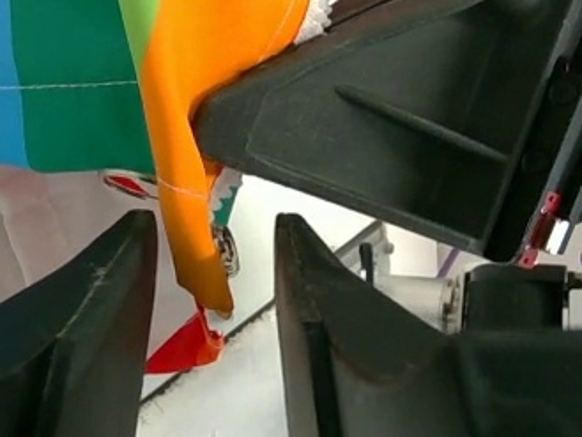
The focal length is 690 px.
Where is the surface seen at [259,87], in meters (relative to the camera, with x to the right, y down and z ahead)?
(-0.006, -0.025, 0.131)

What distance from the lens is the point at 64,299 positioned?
93 millimetres

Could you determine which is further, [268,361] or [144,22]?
[268,361]

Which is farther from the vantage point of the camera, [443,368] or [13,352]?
[13,352]

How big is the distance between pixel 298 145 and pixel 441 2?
0.141 ft

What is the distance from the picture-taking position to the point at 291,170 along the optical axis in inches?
5.52

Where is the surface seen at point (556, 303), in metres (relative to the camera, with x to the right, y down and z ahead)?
(0.166, 0.052, 0.455)

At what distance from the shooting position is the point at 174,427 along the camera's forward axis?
32.6 cm

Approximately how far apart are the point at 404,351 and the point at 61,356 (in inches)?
1.43

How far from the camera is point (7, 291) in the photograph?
227 mm

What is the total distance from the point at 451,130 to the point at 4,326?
11.2cm

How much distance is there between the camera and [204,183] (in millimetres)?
129

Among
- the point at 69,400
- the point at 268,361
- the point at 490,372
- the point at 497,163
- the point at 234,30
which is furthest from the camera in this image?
the point at 268,361

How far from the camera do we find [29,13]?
133mm

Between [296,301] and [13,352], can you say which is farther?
[296,301]

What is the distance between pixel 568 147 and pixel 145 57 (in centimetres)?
10.0

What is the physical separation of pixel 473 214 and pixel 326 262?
0.066m

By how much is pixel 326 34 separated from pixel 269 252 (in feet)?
0.931

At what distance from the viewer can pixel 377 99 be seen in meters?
0.145

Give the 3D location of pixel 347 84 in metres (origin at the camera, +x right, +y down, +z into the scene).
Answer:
(0.012, -0.028, 0.142)

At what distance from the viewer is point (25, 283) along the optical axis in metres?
0.233

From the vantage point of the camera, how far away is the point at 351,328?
0.084m

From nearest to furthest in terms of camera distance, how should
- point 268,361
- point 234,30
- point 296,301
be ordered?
point 296,301 → point 234,30 → point 268,361
